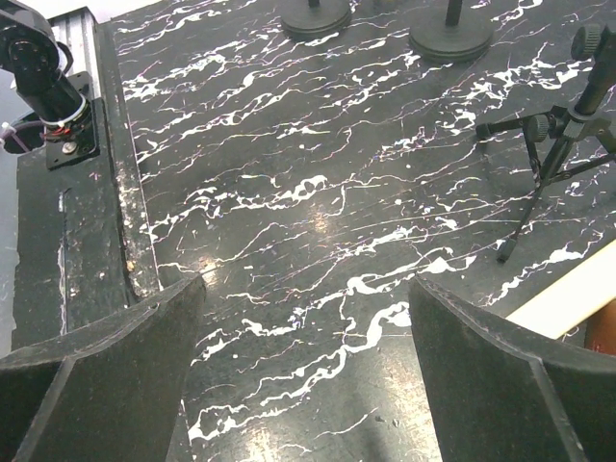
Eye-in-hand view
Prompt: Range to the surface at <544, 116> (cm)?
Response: It's roughly 30.1 cm from the lens.

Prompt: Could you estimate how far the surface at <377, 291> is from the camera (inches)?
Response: It's about 13.5 in away.

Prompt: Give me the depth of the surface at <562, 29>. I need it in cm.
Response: Its depth is about 49.0 cm.

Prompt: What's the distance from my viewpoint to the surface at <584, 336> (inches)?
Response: 11.7 in from the camera.

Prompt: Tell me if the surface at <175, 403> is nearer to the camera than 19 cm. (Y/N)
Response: Y.

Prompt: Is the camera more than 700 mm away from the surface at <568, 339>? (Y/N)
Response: N.

